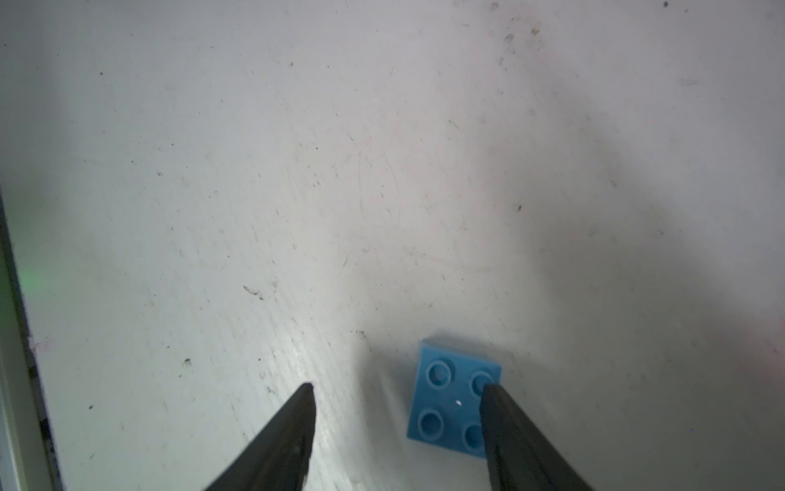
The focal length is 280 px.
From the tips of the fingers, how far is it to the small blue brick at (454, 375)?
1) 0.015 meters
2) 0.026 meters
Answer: 2) 0.026 meters
